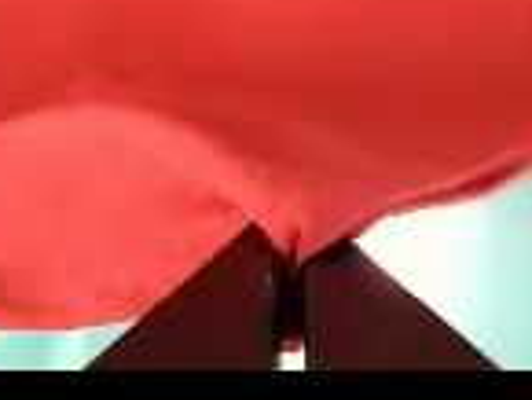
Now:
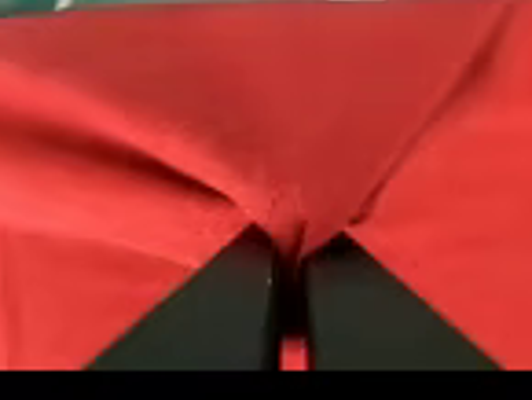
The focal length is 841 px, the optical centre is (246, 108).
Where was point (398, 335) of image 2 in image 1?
on the gripper
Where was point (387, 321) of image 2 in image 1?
on the gripper
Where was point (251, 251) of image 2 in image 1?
on the gripper
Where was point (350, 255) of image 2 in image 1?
on the gripper
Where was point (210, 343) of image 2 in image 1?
on the gripper
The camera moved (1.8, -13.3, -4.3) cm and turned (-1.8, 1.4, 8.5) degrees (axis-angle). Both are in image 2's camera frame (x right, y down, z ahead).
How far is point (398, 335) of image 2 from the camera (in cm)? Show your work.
Same point in image 1: it moves with the camera, so can't triangulate
Depth by eye ≈ 11.4 cm
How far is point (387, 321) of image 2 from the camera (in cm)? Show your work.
Same point in image 1: it moves with the camera, so can't triangulate
Depth by eye ≈ 11.8 cm
